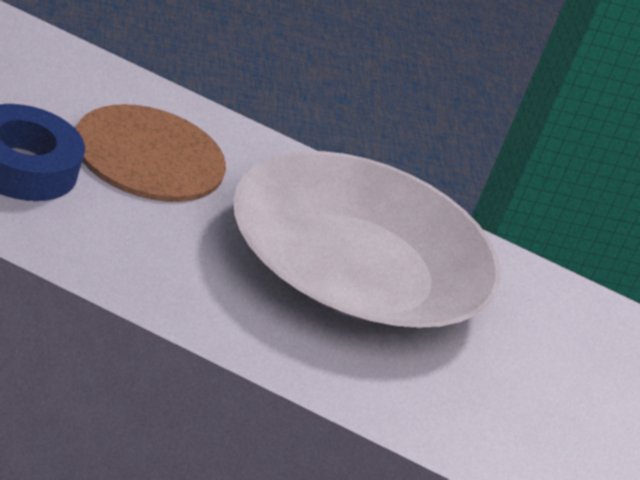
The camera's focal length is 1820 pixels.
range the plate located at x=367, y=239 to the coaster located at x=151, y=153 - 13 cm
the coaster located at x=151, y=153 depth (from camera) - 103 cm
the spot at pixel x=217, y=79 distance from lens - 323 cm
